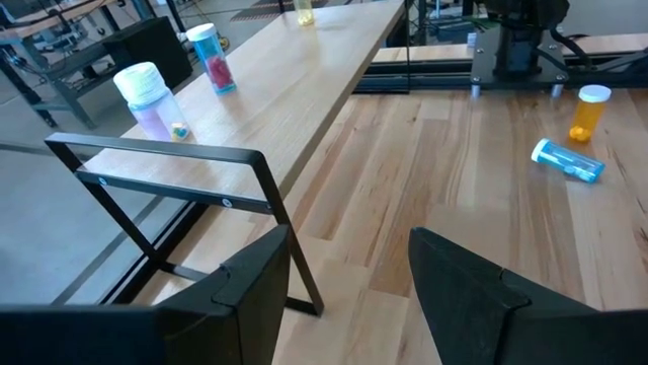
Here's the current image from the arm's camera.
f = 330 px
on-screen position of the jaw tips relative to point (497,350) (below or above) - above
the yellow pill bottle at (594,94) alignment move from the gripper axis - 28 centimetres right and 3 centimetres up
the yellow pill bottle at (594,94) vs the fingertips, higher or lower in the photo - higher
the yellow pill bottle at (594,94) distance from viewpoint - 35 centimetres
